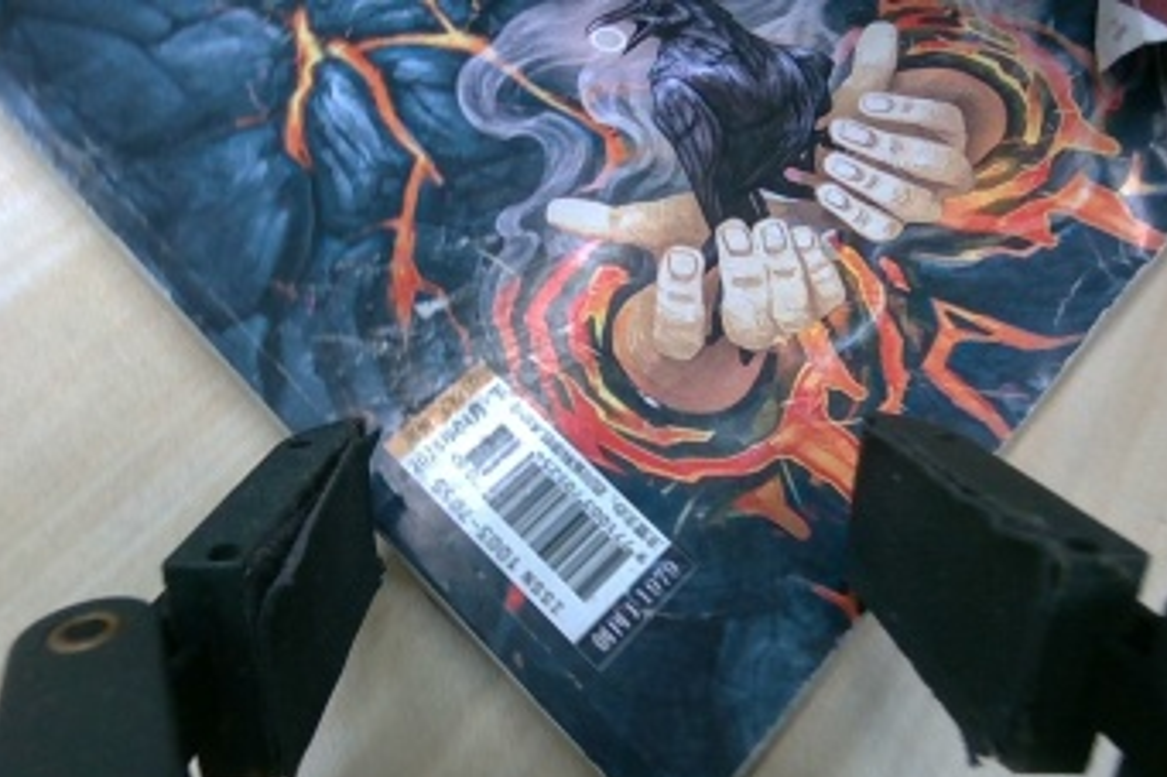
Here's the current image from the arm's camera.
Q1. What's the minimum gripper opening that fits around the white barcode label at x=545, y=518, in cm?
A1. 1.7 cm.

